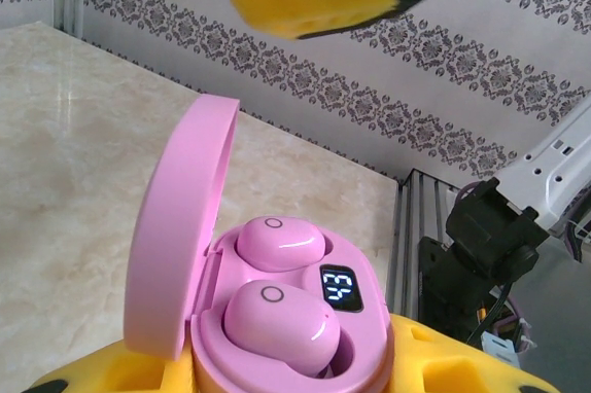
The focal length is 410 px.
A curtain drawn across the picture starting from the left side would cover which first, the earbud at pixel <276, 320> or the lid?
the lid

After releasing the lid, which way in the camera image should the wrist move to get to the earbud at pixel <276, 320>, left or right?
right

